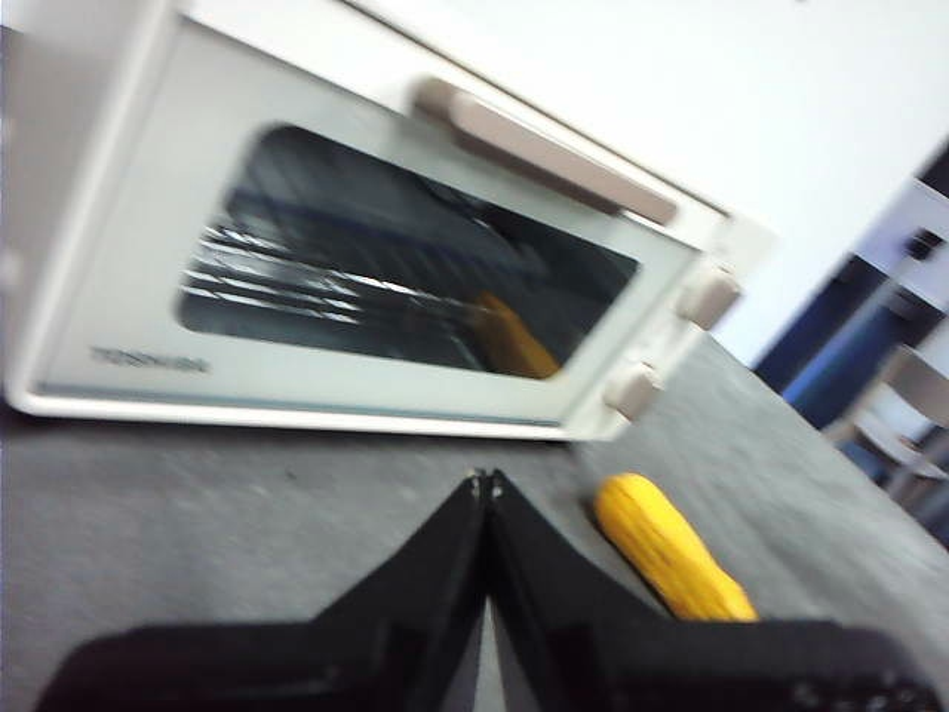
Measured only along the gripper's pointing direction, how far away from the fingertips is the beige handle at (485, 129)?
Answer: Around 12.3 centimeters
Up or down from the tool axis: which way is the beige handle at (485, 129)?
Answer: Up
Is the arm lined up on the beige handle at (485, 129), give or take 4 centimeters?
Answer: No
